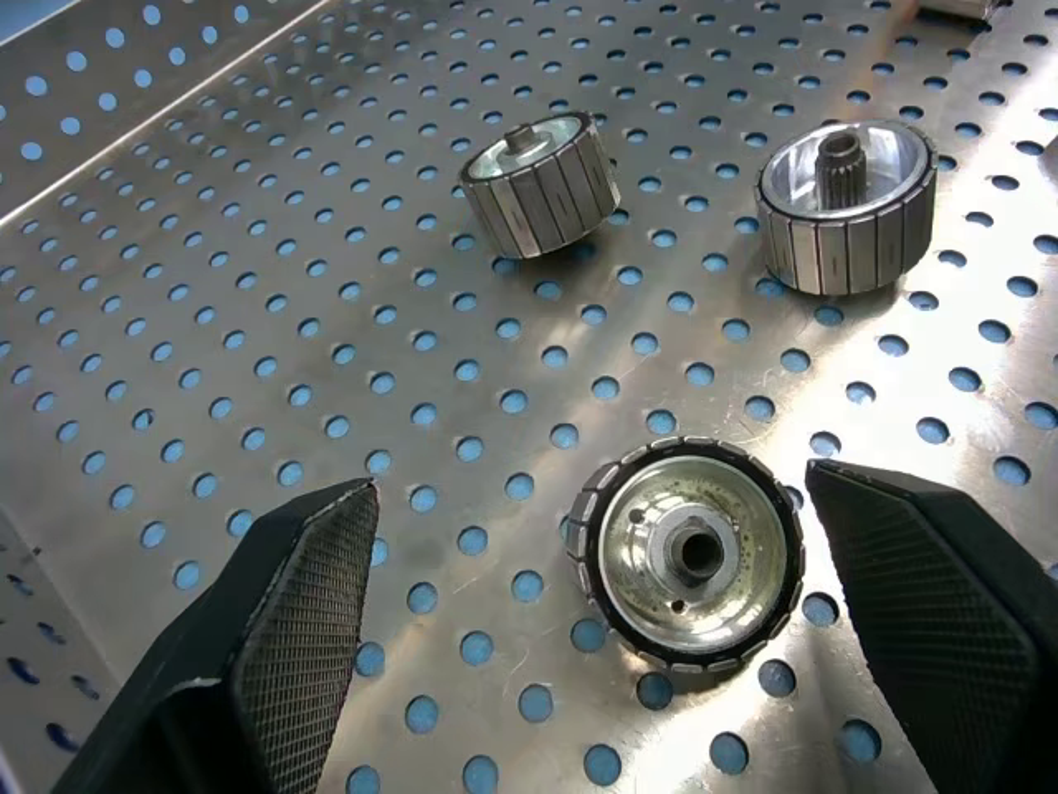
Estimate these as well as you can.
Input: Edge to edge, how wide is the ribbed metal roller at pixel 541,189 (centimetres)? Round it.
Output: 3 centimetres
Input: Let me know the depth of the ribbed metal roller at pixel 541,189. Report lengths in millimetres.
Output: 153 millimetres
